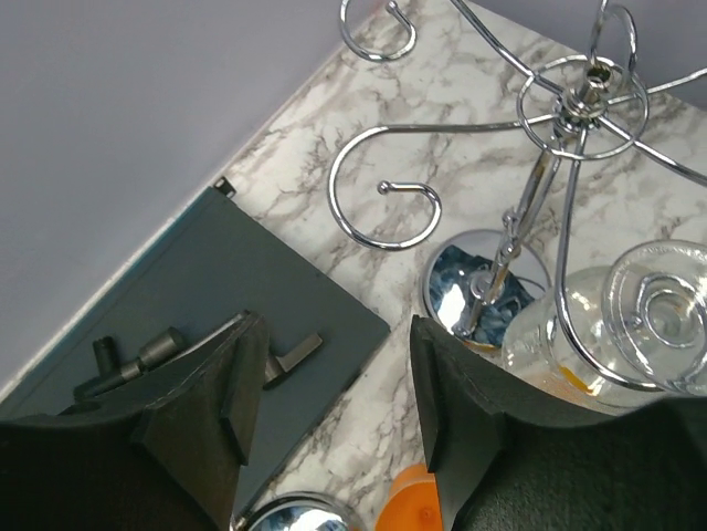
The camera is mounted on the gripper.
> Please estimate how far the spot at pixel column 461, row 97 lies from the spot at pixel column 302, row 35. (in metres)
0.232 metres
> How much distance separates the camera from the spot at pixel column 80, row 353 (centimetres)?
48.7 centimetres
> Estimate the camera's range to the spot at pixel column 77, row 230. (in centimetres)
49.2 centimetres
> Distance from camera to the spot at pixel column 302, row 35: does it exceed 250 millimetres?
Yes
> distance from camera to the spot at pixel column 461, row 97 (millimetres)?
592 millimetres
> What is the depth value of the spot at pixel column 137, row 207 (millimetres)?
537 millimetres
